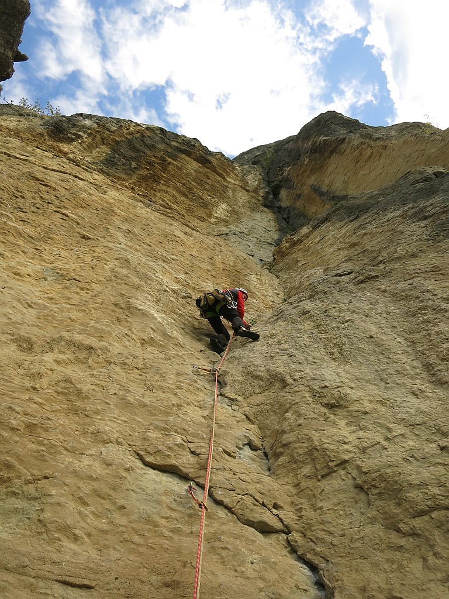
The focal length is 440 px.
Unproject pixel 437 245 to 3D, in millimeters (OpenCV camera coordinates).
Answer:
(3210, -817, 6664)

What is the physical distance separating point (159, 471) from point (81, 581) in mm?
1201

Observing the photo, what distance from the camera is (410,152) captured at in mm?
10445

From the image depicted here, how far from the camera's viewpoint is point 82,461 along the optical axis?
3.47 m

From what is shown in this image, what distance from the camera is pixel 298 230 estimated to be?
11.9 m

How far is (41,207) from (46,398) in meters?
4.87

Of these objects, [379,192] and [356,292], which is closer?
[356,292]

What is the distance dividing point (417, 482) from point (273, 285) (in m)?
7.05

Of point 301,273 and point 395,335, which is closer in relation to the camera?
point 395,335

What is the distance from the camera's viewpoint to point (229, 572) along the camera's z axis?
9.75 ft

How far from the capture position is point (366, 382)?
480 centimetres

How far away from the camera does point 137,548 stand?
2.98 metres

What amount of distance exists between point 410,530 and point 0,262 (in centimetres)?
556

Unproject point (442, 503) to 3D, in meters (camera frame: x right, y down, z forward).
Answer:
(1.57, 1.47, 3.17)

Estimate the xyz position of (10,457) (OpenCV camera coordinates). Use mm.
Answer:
(-1579, 1164, 3260)

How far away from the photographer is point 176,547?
3.06m

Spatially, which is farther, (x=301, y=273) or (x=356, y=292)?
(x=301, y=273)

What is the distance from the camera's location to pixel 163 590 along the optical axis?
107 inches

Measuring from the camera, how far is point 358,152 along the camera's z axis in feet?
40.4

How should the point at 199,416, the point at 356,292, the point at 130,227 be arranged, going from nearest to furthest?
1. the point at 199,416
2. the point at 356,292
3. the point at 130,227

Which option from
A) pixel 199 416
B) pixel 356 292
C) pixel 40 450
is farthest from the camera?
pixel 356 292

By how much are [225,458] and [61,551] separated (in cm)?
170

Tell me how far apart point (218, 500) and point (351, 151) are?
11375 millimetres
